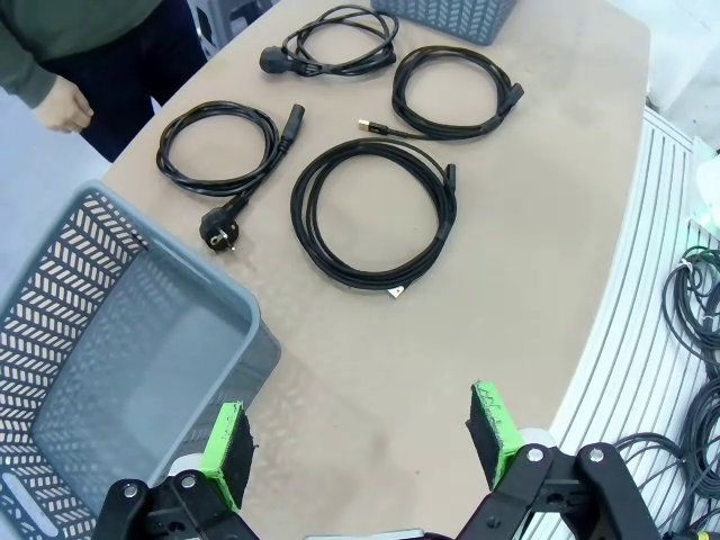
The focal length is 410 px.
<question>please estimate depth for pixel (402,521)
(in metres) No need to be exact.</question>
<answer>0.33</answer>
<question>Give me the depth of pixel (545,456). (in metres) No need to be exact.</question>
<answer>0.09</answer>
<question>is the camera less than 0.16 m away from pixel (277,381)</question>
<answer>no</answer>
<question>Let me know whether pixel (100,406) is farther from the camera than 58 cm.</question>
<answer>no</answer>
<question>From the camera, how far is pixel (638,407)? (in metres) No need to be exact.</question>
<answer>0.50</answer>
